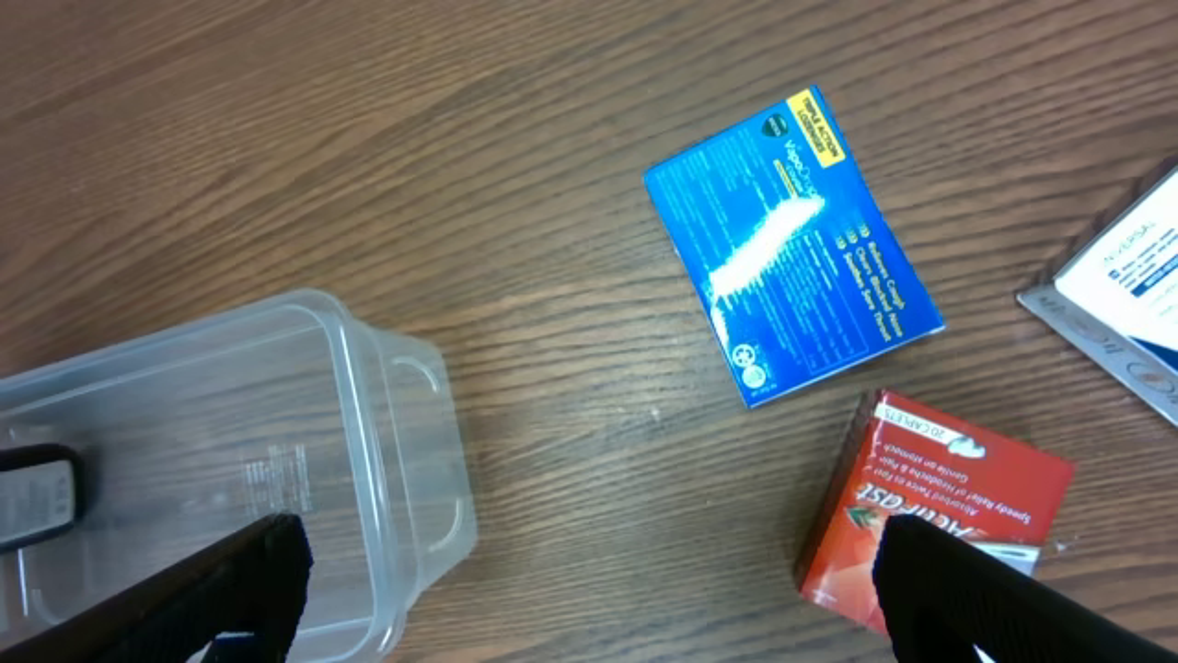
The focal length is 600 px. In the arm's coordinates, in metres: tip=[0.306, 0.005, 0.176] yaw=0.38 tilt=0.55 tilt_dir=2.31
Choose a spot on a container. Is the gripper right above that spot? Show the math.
Container: at (267, 411)
Spot straight below the gripper: (671, 439)
Gap right in the picture ≈ -0.222 m
Gap up in the picture ≈ 0.008 m
Picture right, in the arm's axes = (cos(yaw), sin(yaw)) = (cos(0.38), sin(0.38)) = (0.929, 0.371)
Picture up, in the arm's axes = (-sin(yaw), cos(yaw)) = (-0.371, 0.929)
Move = gap right × picture right + gap up × picture up = -0.222 × (0.929, 0.371) + 0.008 × (-0.371, 0.929) = (-0.209, -0.075) m
Target = tip + move = (0.306, 0.005) + (-0.209, -0.075) = (0.097, -0.070) m
Length of the move = √((-0.209)² + (-0.075)²) = 0.222 m
Lined up (within 0.02 m)? 0.222 ≥ 0.02, so no
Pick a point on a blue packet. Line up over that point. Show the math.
Blue packet: at (816, 301)
Spot straight below the gripper: (671, 439)
Gap right in the picture ≈ 0.060 m
Gap up in the picture ≈ 0.059 m
Picture right, in the arm's axes = (cos(yaw), sin(yaw)) = (cos(0.38), sin(0.38)) = (0.929, 0.371)
Picture up, in the arm's axes = (-sin(yaw), cos(yaw)) = (-0.371, 0.929)
Move = gap right × picture right + gap up × picture up = 0.060 × (0.929, 0.371) + 0.059 × (-0.371, 0.929) = (0.034, 0.077) m
Target = tip + move = (0.306, 0.005) + (0.034, 0.077) = (0.340, 0.082) m
Length of the move = √(0.034² + 0.077²) = 0.084 m
Lined up already (within 0.02 m)? 0.084 ≥ 0.02, so no
